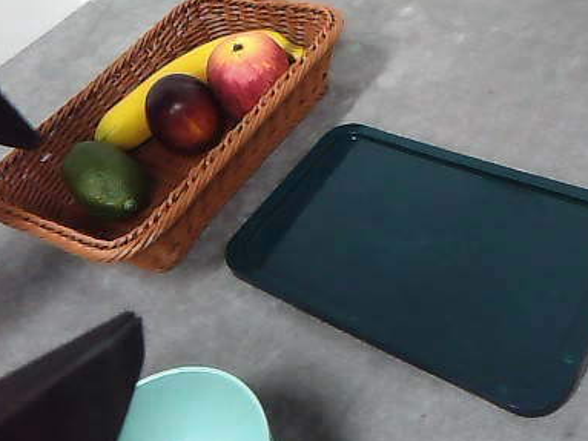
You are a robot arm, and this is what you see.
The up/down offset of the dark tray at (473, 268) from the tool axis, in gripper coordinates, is 15.9 cm down.
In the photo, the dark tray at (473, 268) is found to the right of the gripper.
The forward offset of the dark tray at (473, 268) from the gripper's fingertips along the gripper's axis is 30.1 cm.
